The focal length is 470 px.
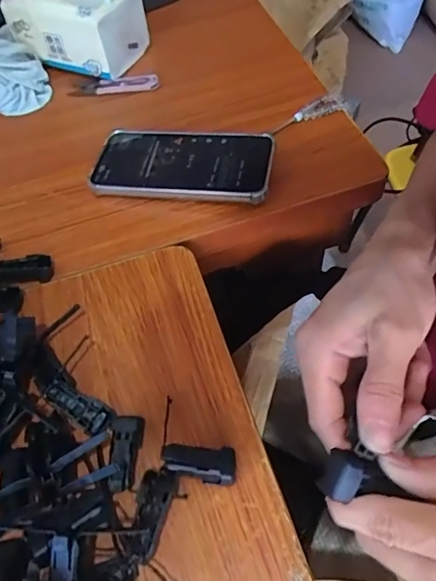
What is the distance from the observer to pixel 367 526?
203 millimetres

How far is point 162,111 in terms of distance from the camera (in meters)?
0.51

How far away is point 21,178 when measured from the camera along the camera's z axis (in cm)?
46.9

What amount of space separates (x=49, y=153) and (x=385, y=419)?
0.42 m

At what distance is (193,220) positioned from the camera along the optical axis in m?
0.42

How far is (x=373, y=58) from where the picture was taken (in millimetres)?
1489

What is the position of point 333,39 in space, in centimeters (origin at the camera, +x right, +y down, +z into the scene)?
(29.1, -63.1, 116.0)

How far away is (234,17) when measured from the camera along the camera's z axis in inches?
23.02

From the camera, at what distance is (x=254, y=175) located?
16.26 inches

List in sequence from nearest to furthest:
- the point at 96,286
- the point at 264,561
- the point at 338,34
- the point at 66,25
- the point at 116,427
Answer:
1. the point at 264,561
2. the point at 116,427
3. the point at 96,286
4. the point at 66,25
5. the point at 338,34

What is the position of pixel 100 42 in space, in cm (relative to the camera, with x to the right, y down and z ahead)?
(-12.6, -26.7, 50.1)

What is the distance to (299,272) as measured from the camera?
554 millimetres

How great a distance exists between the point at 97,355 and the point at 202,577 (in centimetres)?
16.4

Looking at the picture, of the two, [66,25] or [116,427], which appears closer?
[116,427]

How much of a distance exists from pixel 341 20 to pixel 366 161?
0.87 metres

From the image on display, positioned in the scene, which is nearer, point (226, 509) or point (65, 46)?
point (226, 509)

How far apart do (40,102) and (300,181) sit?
311 mm

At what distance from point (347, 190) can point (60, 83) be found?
1.167 feet

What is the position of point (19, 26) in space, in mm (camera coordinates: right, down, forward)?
(-223, -297, 526)

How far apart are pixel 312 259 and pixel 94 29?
0.34 m

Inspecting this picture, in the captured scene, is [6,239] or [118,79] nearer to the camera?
[6,239]

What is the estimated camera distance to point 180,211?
42.8cm

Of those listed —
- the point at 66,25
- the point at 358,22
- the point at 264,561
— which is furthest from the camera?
the point at 358,22
